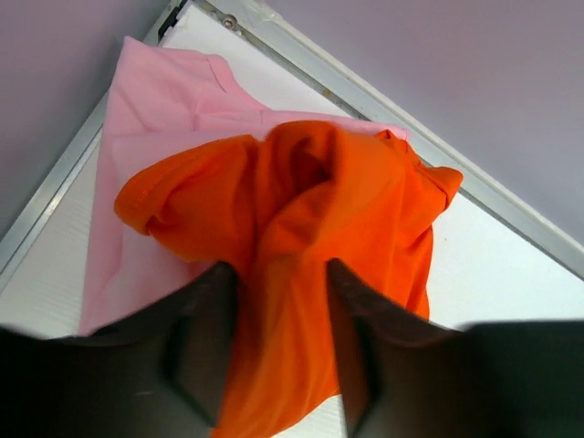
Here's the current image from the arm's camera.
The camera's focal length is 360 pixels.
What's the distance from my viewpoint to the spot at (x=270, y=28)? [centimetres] 31.1 centimetres
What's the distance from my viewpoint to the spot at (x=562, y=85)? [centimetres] 24.7 centimetres
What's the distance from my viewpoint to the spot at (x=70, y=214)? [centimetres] 23.9 centimetres
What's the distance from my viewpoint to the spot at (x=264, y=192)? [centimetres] 15.6 centimetres
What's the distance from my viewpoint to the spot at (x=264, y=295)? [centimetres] 13.9 centimetres
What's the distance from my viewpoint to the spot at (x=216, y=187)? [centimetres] 15.5 centimetres
